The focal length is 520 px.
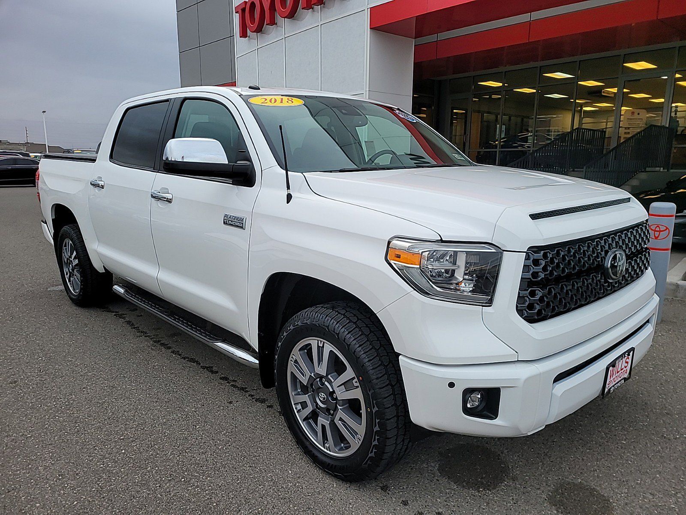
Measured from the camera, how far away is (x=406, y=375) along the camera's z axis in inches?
83.6

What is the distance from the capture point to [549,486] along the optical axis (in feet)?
8.33

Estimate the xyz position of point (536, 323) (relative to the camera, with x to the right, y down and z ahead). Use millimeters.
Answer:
(781, 267, 2080)

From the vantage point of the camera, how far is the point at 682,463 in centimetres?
271

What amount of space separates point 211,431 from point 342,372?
40.1 inches

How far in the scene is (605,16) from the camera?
1081 centimetres

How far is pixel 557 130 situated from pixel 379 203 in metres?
16.4

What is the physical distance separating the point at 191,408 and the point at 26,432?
2.97ft

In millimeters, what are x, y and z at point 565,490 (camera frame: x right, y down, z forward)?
(1079, 1129, 2502)

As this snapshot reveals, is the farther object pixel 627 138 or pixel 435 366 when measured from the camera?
pixel 627 138

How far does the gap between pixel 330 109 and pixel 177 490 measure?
7.85 ft

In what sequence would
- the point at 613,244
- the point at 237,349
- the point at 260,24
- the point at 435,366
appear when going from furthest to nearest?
the point at 260,24 > the point at 237,349 > the point at 613,244 > the point at 435,366

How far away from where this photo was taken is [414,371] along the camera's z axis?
6.82ft

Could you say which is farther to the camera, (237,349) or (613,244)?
(237,349)

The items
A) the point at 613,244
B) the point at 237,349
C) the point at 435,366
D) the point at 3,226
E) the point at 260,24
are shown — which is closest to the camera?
the point at 435,366

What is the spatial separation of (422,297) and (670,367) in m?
2.92

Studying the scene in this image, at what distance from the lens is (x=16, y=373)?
12.3 ft

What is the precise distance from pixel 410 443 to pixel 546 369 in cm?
71

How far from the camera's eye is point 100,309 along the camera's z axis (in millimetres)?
5164

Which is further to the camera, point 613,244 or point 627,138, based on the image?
point 627,138

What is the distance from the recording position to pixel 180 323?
3.47m

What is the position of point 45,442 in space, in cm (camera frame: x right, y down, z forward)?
(-165, 102, 285)

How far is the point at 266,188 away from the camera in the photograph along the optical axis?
2.78m
